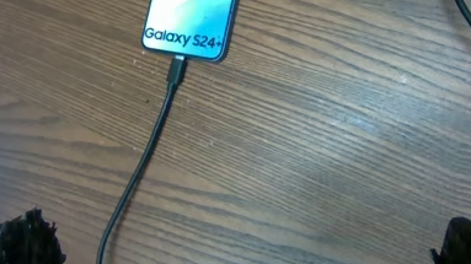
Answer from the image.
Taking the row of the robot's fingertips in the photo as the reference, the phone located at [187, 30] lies above it.
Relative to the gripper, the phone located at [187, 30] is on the left.
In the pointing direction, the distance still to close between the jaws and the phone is 23.7 cm.
